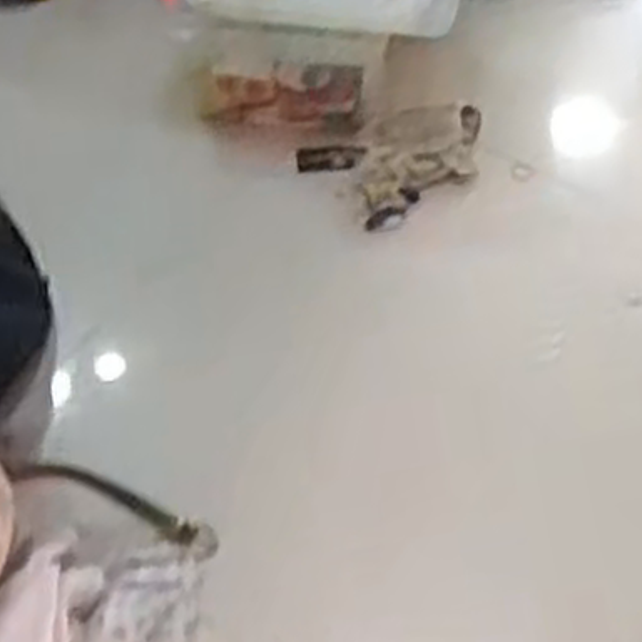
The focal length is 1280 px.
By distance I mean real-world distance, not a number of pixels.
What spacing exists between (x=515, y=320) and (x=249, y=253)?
39.0 centimetres

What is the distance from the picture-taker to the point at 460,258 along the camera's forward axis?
1.65 m

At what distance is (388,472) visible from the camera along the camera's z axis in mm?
1497

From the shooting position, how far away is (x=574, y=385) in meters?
1.52

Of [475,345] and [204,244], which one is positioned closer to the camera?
[475,345]

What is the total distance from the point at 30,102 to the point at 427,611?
1.05m

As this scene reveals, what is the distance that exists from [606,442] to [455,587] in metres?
0.24

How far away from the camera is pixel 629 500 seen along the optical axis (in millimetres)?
1432

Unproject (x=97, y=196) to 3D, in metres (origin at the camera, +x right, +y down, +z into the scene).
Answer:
(-0.329, -0.185, 1.881)

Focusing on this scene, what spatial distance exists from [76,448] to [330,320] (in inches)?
13.90

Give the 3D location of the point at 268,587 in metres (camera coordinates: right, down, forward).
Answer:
(-0.057, 0.287, 1.419)

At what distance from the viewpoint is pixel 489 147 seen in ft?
5.82

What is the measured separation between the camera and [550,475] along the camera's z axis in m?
1.46

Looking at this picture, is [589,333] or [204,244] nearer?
[589,333]

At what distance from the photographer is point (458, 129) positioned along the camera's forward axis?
176.2 cm

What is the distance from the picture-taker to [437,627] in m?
1.37

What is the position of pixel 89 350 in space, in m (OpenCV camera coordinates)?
(-0.296, 0.036, 1.649)

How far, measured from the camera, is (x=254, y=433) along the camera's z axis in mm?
1555

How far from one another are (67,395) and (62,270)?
0.799ft

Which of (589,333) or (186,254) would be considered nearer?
(589,333)

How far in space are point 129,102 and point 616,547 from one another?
1.03 meters
